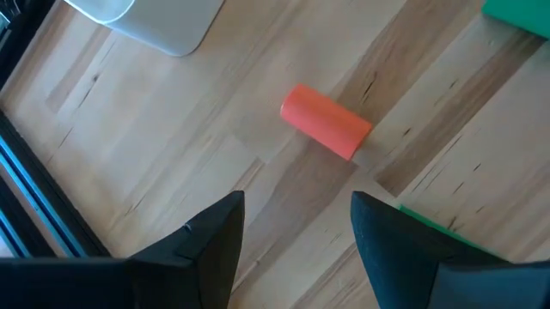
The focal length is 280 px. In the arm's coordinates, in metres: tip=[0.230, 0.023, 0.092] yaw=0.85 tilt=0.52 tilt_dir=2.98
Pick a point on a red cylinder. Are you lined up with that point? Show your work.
Red cylinder: pixel (325, 120)
Going straight down, the gripper lands at: (333, 193)
Error right in the image ≈ -0.002 m
Error up in the image ≈ 0.050 m
Image right, in the arm's axes = (cos(yaw), sin(yaw)) = (cos(0.85), sin(0.85)) = (0.660, 0.751)
Image up, in the arm's axes = (-sin(yaw), cos(yaw)) = (-0.751, 0.660)
Move = error right × image right + error up × image up = -0.002 × (0.660, 0.751) + 0.050 × (-0.751, 0.660) = (-0.039, 0.031) m
Target = tip + move = (0.230, 0.023) + (-0.039, 0.031) = (0.191, 0.054) m
Length of the move = √((-0.039)² + 0.031²) = 0.050 m
Lined up (within 0.02 m)? 0.050 ≥ 0.02, so no
